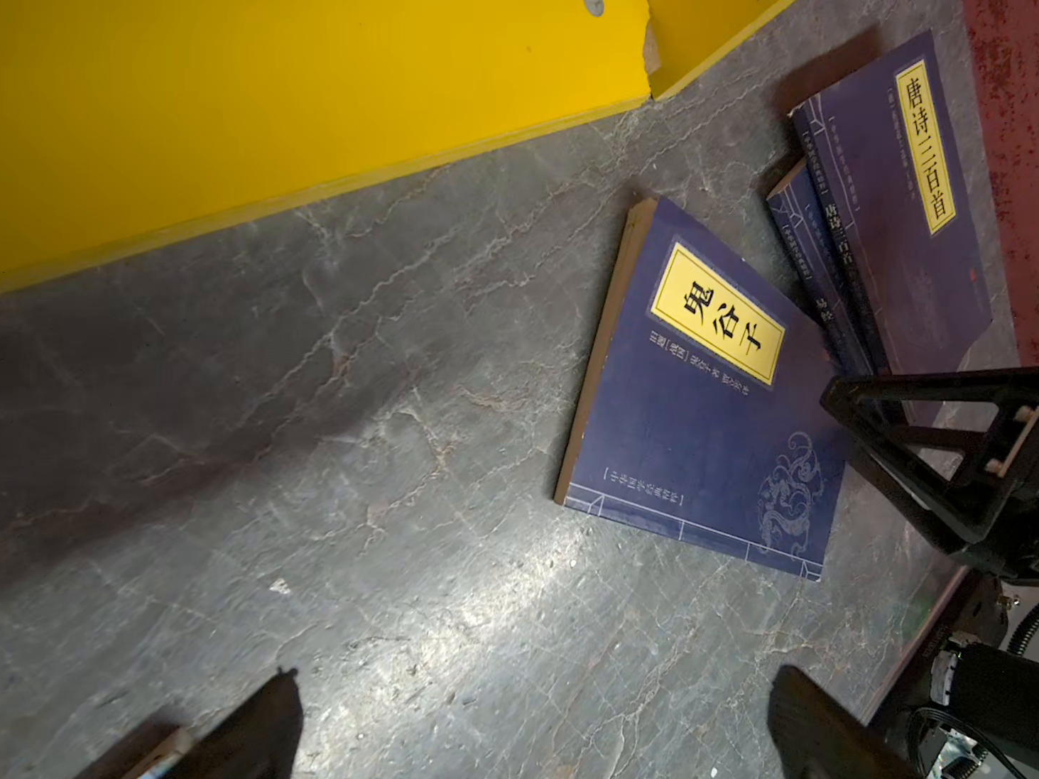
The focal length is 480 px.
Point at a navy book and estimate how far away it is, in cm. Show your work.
Position in the image: (709, 448)
Opposite edges: (685, 541), (757, 274)
Size in pixels = sqrt((757 - 685)^2 + (541 - 274)^2) = 277 px
True size ≈ 12.8 cm
Distance = focal length * true size / size in pixels = 480 * 12.8 / 277 = 22.2 cm
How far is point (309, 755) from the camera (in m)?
0.161
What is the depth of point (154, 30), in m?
0.126
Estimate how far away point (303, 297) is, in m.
0.156
